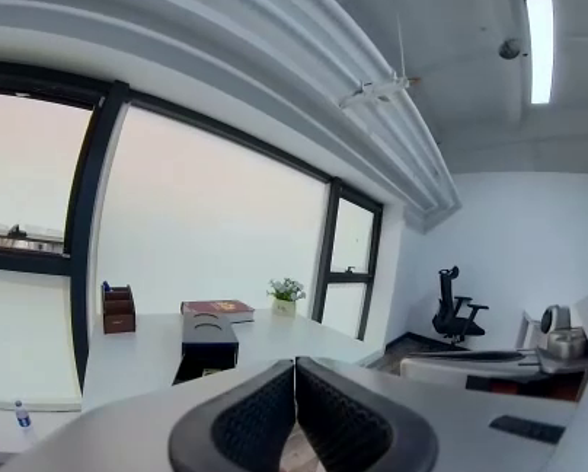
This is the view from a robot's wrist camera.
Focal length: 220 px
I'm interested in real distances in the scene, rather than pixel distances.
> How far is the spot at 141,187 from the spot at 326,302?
1.71 meters
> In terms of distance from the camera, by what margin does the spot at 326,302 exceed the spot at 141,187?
0.99 meters
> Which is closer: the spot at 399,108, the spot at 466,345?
the spot at 399,108
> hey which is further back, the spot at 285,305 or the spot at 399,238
the spot at 399,238
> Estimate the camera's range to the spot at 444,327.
2.06 meters
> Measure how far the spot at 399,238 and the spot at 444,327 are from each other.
1.14 meters
